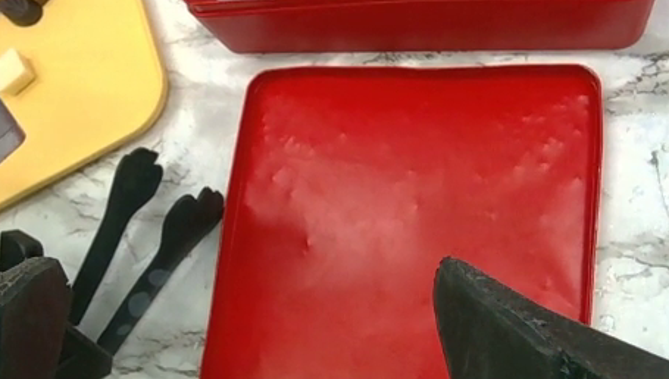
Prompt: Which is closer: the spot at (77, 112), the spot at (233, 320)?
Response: Out of the spot at (77, 112) and the spot at (233, 320), closest to the camera is the spot at (233, 320).

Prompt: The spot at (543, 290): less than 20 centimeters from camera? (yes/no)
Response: no

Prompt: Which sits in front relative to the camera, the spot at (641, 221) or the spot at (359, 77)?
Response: Of the spot at (641, 221) and the spot at (359, 77), the camera is closer to the spot at (641, 221).

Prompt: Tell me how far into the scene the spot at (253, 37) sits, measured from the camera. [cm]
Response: The camera is separated from the spot at (253, 37) by 38.8 centimeters.

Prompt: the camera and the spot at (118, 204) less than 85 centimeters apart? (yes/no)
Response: yes

